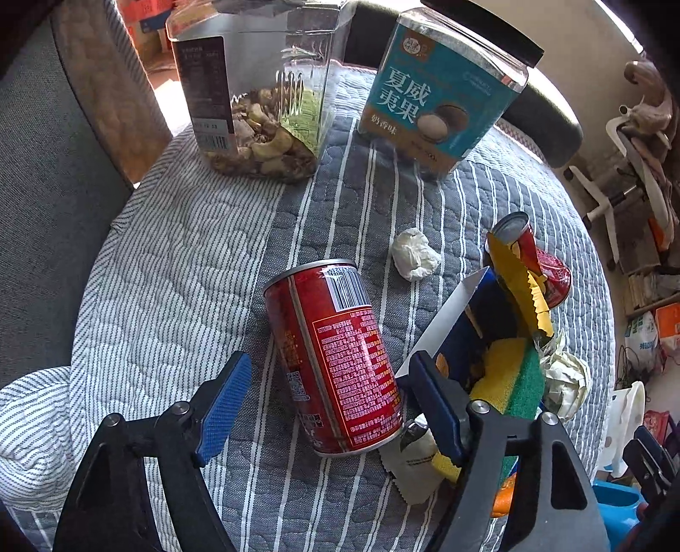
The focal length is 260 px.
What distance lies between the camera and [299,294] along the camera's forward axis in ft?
0.35

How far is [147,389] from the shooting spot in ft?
0.39

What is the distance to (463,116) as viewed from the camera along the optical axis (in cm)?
13.1

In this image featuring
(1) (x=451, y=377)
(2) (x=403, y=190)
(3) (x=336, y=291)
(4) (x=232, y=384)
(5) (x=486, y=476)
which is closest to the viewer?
(5) (x=486, y=476)

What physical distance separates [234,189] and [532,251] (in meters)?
0.23

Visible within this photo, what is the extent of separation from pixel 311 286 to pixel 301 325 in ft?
0.06

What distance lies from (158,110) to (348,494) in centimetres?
28.0

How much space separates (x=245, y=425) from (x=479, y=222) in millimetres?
237

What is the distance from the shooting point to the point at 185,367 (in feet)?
0.42

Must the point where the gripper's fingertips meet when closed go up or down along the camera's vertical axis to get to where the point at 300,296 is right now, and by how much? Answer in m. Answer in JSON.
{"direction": "up", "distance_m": 0.031}

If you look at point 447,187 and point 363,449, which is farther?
point 447,187

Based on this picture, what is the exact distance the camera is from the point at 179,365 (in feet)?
0.42

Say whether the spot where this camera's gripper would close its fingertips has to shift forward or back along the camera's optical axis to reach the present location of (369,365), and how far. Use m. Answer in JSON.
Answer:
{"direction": "back", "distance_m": 0.027}

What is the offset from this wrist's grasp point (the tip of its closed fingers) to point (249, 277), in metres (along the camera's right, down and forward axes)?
(-0.050, -0.040, 0.021)

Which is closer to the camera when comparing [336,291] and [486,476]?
[486,476]

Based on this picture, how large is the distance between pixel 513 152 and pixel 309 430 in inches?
14.82

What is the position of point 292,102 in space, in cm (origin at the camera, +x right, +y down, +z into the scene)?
(-2.7, -12.6, 14.6)

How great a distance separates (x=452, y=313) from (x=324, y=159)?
14.7cm

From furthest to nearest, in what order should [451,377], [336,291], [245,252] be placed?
[245,252] → [451,377] → [336,291]

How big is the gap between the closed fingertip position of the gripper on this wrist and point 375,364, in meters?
0.03

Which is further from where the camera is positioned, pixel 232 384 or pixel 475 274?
pixel 475 274

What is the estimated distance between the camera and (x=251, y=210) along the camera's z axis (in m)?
0.16

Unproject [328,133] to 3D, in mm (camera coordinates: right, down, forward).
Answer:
(-3, -129, 194)

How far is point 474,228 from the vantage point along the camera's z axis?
19.8 cm

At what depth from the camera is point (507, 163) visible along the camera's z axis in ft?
0.77

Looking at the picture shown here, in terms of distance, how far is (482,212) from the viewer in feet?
0.67

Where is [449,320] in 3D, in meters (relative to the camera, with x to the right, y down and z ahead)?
(0.070, 0.020, 0.144)
